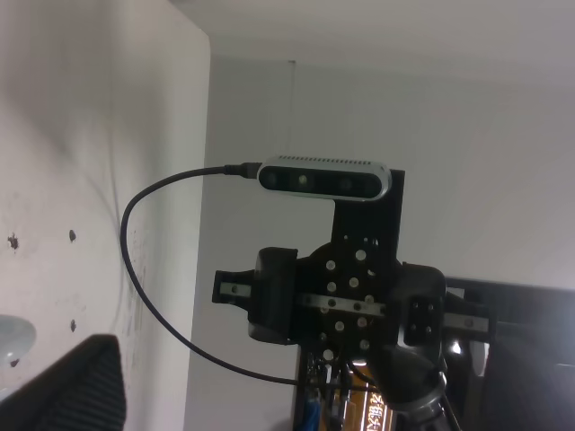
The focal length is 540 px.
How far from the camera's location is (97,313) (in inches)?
17.69

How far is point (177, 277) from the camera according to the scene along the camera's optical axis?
69.8 centimetres

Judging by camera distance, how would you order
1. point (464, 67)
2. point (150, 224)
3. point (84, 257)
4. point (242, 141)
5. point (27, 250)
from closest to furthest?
point (27, 250)
point (84, 257)
point (150, 224)
point (464, 67)
point (242, 141)

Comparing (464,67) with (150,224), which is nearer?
(150,224)

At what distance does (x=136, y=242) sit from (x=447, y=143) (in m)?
0.517

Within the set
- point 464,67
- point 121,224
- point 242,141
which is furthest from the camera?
point 242,141

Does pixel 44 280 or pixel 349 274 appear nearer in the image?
pixel 349 274

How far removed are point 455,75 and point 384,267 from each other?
584mm

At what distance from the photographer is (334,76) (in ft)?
2.717

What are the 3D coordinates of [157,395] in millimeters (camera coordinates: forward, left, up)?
(658, 155, -219)

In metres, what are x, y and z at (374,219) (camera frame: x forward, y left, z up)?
(0.298, -0.048, -0.004)

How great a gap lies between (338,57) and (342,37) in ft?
0.336

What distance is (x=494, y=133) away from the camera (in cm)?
83.2

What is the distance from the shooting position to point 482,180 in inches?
33.21

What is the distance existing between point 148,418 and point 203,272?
262mm

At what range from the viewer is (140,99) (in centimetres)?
50.3

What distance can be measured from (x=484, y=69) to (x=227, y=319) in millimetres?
524

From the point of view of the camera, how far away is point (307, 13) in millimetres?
581

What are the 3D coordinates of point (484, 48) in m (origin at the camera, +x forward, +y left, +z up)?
(0.649, -0.232, 0.193)

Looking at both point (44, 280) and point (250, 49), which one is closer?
point (44, 280)

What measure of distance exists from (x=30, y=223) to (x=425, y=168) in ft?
2.086

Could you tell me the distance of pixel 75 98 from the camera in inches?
14.74

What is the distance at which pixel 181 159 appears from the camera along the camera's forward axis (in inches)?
26.04
